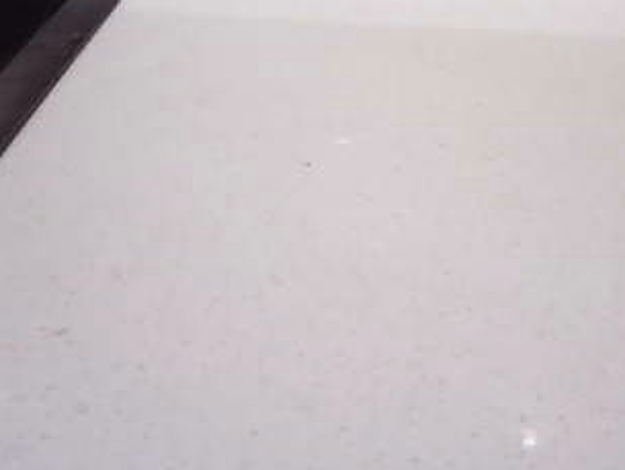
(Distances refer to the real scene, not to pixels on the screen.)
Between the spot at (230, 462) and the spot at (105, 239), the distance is 4.3 inches.
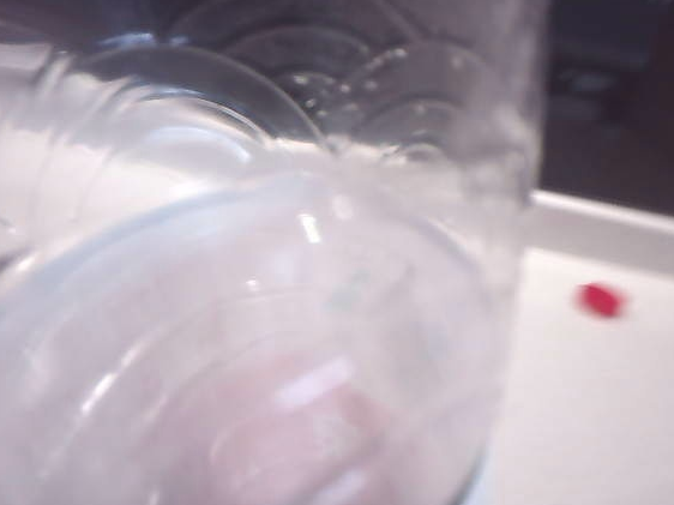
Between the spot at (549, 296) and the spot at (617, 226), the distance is 4.5 inches.
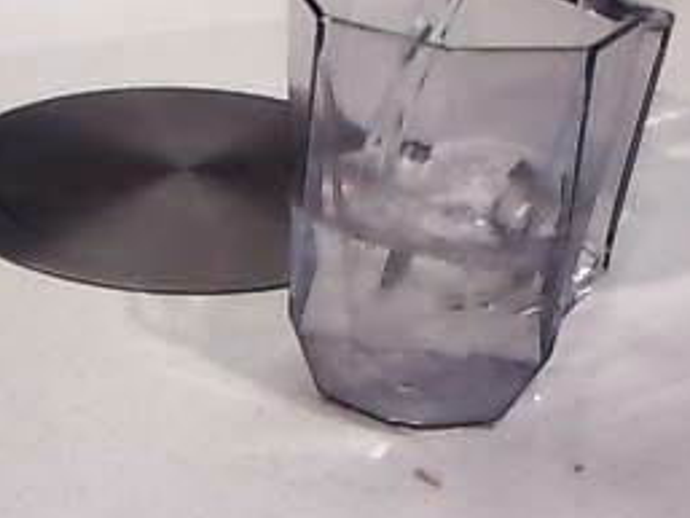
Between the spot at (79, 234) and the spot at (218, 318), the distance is 2.5 inches.
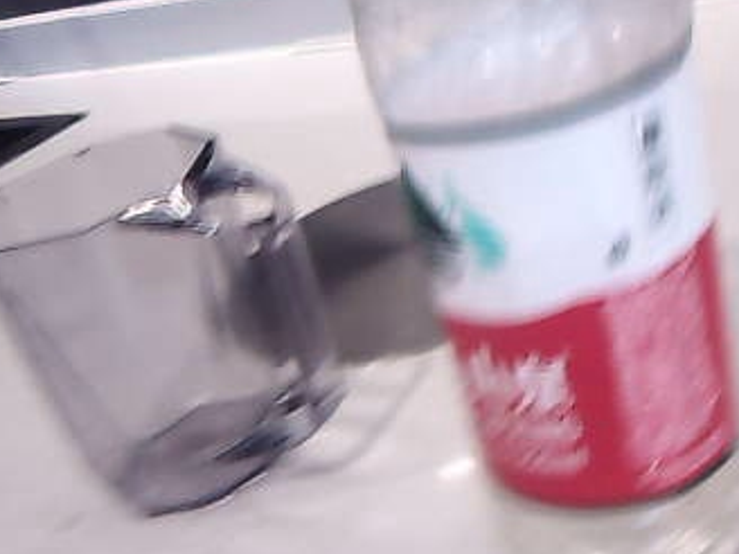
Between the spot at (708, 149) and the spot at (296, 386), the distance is 9.4 inches.
